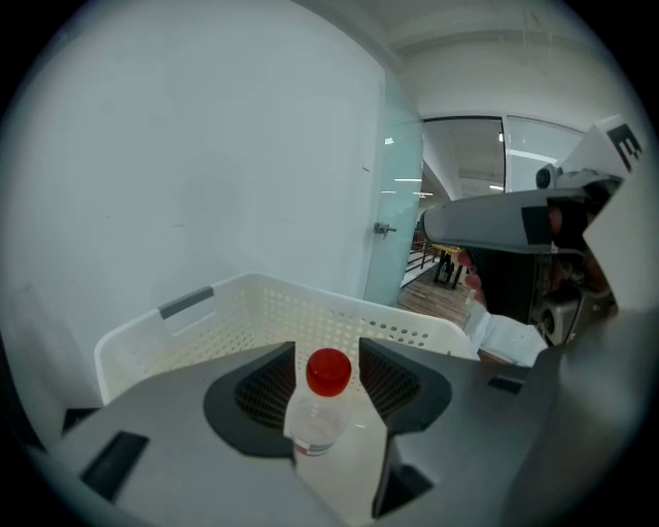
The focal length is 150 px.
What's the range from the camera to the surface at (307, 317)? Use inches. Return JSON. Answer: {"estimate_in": 9.9}
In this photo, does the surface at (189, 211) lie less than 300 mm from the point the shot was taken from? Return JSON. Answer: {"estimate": false}
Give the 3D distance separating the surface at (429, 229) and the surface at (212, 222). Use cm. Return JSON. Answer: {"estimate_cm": 67.9}
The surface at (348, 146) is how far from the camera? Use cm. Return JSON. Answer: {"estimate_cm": 81.8}
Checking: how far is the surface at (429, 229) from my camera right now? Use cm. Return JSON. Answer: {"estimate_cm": 9.0}
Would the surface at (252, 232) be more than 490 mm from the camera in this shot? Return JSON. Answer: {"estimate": true}
